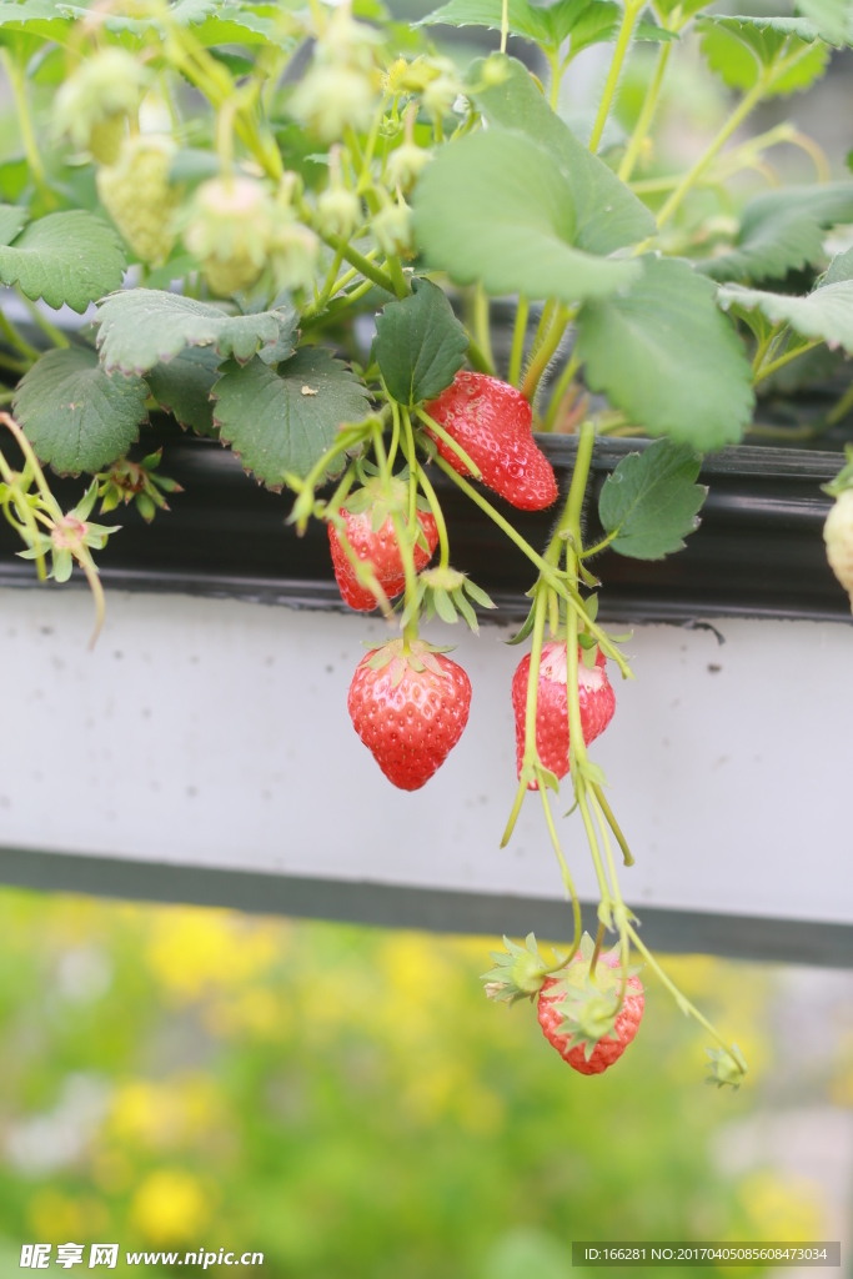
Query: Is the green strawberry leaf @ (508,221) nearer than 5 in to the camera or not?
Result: no
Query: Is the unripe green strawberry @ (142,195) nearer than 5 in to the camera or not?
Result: no
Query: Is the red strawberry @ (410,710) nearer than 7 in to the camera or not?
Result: no
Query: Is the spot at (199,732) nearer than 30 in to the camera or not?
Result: yes
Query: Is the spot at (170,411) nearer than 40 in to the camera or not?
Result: yes
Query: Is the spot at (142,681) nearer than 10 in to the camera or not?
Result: no
